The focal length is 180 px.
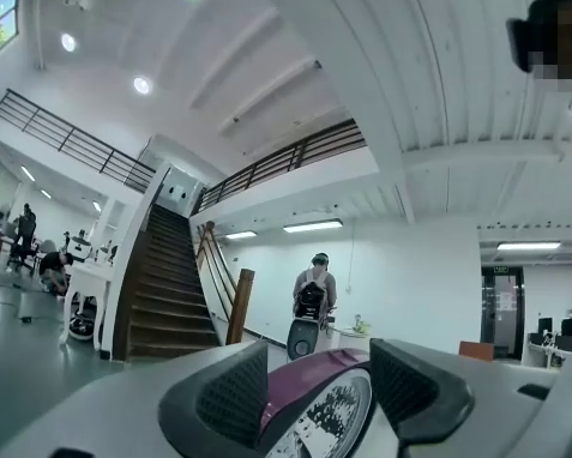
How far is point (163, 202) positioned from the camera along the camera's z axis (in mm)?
6586

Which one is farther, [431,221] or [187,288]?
[187,288]

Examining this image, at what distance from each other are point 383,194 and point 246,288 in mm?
2299

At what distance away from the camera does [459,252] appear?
1.75m

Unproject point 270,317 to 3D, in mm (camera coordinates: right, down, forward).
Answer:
(-366, 1800, 3477)

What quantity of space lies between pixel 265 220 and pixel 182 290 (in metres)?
2.14

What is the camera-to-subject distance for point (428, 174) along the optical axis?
1.68 meters

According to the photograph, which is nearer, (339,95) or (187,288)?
(339,95)

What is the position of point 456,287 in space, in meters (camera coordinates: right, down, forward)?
(2.175, 0.696, 1.619)

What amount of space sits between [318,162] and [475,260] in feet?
8.22

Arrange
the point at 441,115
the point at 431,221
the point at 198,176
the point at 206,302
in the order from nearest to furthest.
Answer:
the point at 441,115, the point at 431,221, the point at 206,302, the point at 198,176

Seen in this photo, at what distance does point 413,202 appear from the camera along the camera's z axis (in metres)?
2.17

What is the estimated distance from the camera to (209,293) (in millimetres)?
3575

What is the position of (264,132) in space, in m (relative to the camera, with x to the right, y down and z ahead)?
(-0.830, -3.419, 6.238)

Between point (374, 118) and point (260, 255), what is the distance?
3.80 m

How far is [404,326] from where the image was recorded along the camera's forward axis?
1863 millimetres

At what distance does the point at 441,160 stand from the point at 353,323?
95.52 inches

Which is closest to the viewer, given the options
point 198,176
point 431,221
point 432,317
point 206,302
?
point 432,317

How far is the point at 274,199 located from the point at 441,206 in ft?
8.12

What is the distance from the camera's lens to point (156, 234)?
373.5cm

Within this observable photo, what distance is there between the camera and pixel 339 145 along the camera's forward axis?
8.076 feet

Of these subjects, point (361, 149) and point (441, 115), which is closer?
point (441, 115)

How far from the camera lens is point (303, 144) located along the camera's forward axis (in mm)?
3146
